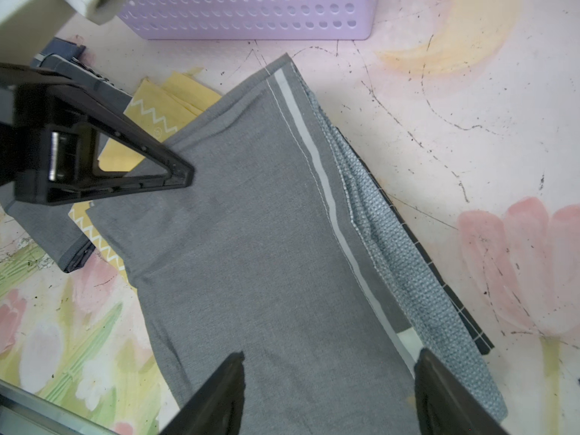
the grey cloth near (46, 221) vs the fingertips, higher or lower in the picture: Higher.
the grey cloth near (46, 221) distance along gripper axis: 7.8 in.
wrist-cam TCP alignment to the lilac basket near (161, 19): 7.8 in to the left and 6.0 in up.
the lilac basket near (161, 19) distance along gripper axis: 11.8 in.
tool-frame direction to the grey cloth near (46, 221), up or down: Down.
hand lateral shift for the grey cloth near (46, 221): 13.0 in to the left.
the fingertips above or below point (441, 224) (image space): Below.
